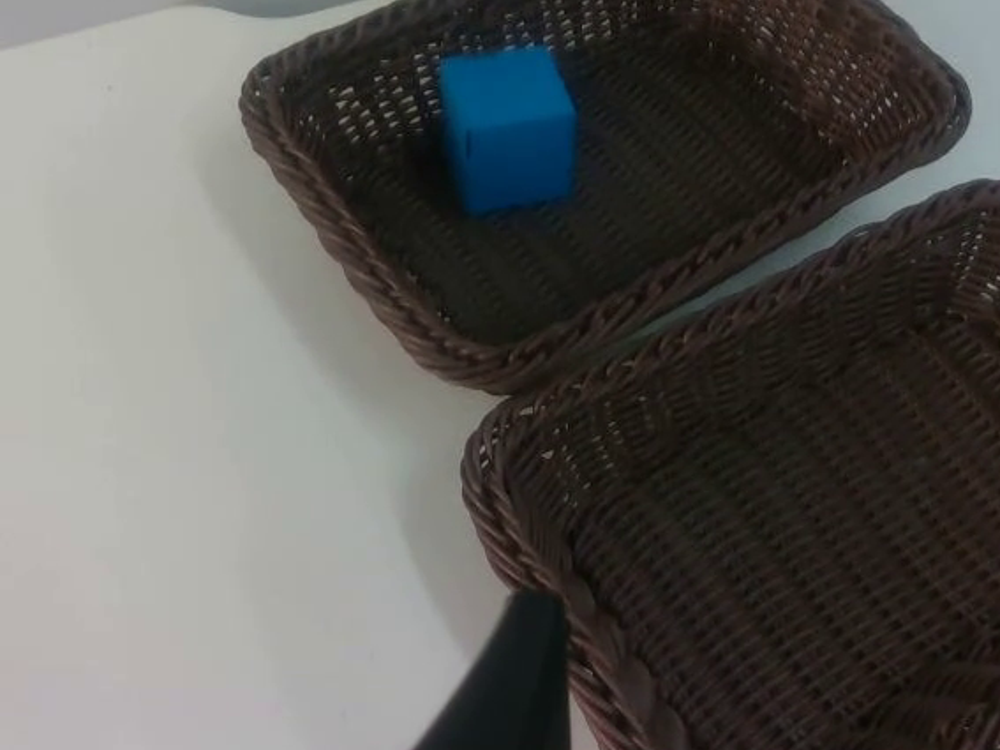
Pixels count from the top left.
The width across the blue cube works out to 5.7 cm.
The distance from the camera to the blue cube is 46.2 cm.
